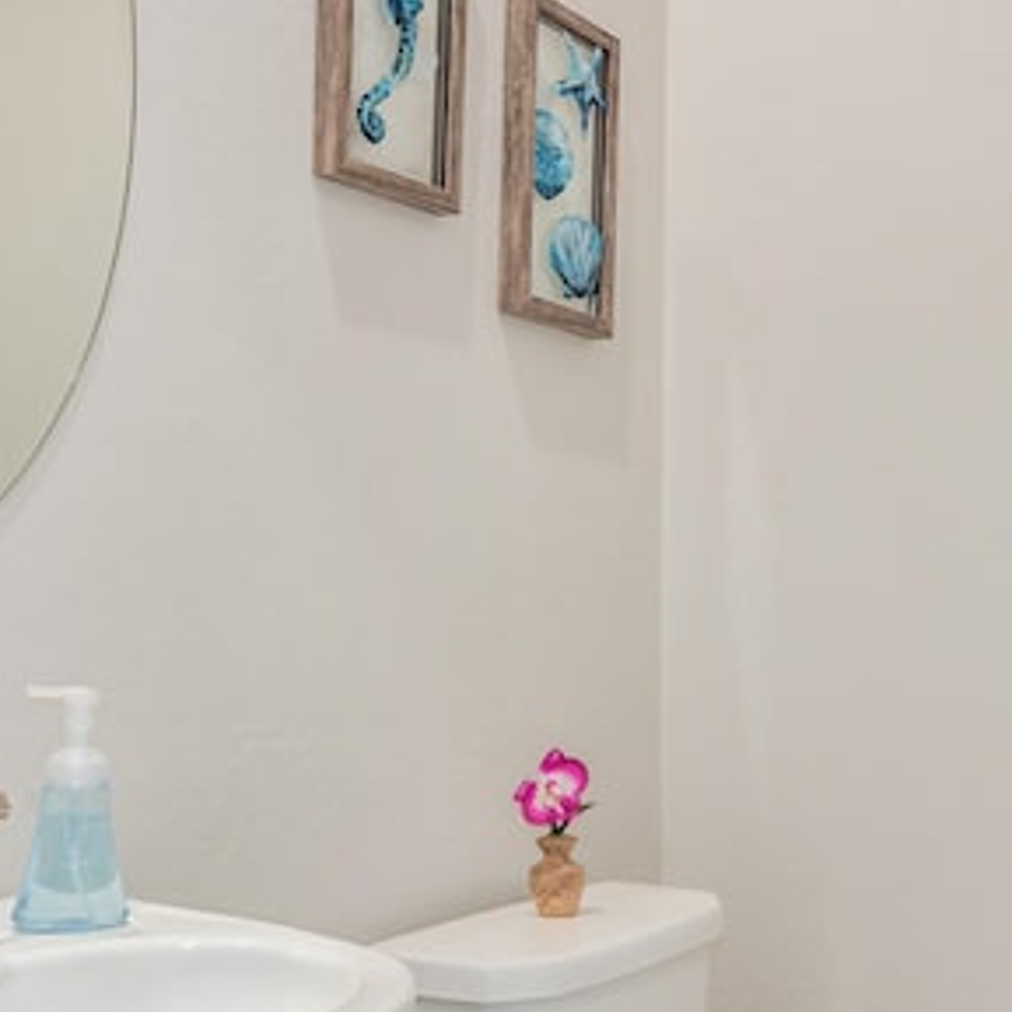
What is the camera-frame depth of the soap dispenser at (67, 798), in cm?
118.8
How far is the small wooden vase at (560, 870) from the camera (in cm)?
169.8
